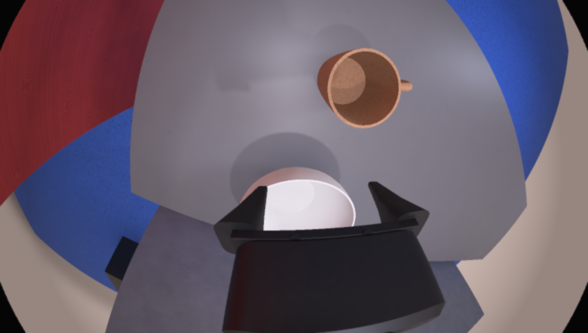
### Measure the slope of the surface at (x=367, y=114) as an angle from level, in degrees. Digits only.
86

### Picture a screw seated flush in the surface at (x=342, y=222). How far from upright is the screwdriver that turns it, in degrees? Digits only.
79

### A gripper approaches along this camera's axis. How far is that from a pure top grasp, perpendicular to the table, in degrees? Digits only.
31

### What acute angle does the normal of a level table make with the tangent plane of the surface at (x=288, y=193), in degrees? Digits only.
90

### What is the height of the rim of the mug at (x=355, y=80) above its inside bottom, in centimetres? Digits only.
6.6

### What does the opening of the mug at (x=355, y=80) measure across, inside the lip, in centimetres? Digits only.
7.0

